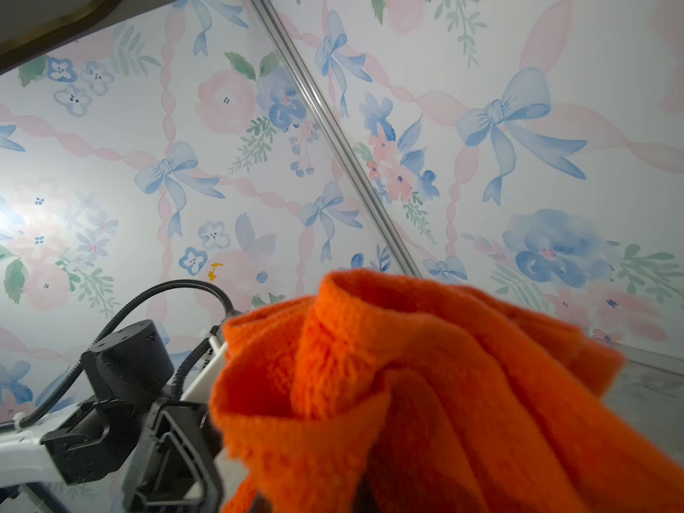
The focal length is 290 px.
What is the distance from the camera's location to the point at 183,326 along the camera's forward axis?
25.46 inches

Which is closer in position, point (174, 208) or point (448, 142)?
point (448, 142)

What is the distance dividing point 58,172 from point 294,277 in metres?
0.55

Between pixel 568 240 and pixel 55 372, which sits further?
pixel 55 372

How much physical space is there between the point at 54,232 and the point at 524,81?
86.8 centimetres

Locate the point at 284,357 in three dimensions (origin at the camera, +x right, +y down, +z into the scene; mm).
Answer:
(-14, 23, 69)

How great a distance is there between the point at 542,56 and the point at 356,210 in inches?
20.13

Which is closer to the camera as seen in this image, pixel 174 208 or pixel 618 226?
pixel 618 226

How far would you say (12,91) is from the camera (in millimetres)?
512

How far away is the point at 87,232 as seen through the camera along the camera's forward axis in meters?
0.57

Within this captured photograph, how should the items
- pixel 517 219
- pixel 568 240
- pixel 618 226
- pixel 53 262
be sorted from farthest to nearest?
pixel 53 262
pixel 517 219
pixel 568 240
pixel 618 226

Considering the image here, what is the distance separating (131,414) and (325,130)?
2.295ft

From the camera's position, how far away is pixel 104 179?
578 millimetres

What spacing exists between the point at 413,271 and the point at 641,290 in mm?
481

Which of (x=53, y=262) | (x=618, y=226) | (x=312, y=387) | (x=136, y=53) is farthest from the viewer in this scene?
(x=136, y=53)

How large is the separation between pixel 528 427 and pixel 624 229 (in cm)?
45.3

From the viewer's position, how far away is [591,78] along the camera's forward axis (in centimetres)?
33.8

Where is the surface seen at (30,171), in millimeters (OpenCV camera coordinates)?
(-638, -164, 531)

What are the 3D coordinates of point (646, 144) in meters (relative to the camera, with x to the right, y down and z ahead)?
(0.321, -0.111, 0.335)

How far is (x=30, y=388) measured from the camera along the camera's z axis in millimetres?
552

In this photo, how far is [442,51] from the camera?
0.45m

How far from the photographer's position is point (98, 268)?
58.1 cm

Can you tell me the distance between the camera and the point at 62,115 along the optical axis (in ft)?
1.79
